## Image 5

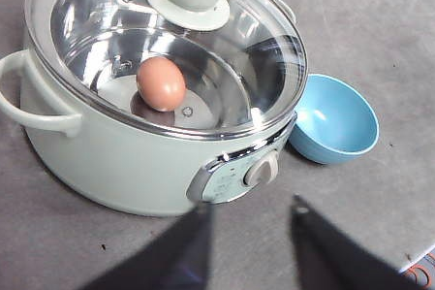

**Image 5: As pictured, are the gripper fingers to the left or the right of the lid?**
right

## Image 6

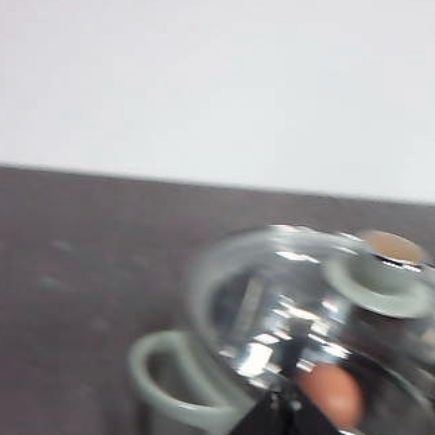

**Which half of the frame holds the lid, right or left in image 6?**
right

